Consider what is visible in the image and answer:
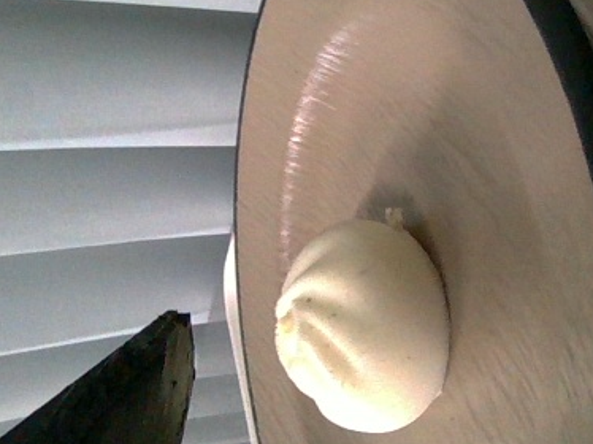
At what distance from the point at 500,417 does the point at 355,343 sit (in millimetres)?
39

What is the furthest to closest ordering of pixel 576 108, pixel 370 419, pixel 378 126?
pixel 378 126, pixel 370 419, pixel 576 108

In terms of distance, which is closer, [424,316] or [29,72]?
[424,316]

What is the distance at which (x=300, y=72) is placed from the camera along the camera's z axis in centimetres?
21.9

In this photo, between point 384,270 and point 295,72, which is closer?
point 384,270

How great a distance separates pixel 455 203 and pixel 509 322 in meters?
0.035

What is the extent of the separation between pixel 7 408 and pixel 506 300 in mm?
683

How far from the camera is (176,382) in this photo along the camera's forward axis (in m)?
0.097

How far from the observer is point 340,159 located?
223 millimetres

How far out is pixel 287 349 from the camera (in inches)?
6.67

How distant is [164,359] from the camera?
9.1cm

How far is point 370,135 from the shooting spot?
201 mm

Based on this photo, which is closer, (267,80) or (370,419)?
(370,419)

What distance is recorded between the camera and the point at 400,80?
17.5 centimetres

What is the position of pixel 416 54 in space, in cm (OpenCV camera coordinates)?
(3.2, -4.5, 16.4)

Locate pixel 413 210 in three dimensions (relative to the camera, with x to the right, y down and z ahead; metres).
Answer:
(0.034, -0.003, 0.183)

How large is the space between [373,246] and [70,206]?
37.5cm

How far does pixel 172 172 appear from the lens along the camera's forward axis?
508mm

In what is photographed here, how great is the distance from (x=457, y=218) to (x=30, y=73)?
309mm

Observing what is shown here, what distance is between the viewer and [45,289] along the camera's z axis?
59.8cm

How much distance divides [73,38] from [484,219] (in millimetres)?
314

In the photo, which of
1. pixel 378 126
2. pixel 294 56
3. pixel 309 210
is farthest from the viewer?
pixel 309 210

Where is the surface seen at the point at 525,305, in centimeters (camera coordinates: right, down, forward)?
(5.0, 1.8, 13.5)
